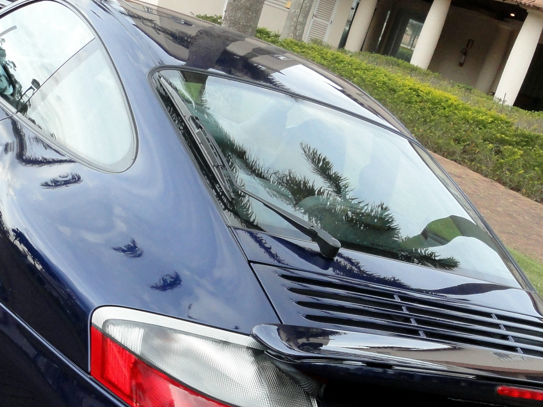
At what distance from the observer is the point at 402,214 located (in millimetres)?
3150

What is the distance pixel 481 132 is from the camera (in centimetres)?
1428

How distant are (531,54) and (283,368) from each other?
76.4 ft

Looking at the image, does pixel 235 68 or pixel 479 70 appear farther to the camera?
pixel 479 70

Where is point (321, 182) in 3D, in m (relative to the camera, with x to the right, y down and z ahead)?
(0.16, -0.07, 3.04)

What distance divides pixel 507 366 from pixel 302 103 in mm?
1393

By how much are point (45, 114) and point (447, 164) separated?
1152cm

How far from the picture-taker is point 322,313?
7.56 ft

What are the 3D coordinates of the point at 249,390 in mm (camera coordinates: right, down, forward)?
(-50, 417, 2059)

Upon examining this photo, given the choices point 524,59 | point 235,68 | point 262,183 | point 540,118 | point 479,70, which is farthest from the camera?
point 479,70

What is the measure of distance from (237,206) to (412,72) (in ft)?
68.0

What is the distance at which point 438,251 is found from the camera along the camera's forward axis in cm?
306

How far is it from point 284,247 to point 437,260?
25.8 inches

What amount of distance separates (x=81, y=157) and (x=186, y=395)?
3.54ft

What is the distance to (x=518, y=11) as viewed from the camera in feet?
86.1

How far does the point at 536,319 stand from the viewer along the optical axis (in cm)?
294

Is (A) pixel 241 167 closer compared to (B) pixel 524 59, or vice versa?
(A) pixel 241 167

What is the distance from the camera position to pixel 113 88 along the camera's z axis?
305 centimetres

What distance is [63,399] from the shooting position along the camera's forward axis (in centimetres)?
222

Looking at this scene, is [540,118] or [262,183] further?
[540,118]

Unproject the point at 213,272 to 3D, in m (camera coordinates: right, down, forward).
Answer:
(-0.14, 0.17, 2.31)

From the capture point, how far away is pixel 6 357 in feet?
8.11

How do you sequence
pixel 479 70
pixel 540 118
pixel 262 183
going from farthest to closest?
1. pixel 479 70
2. pixel 540 118
3. pixel 262 183
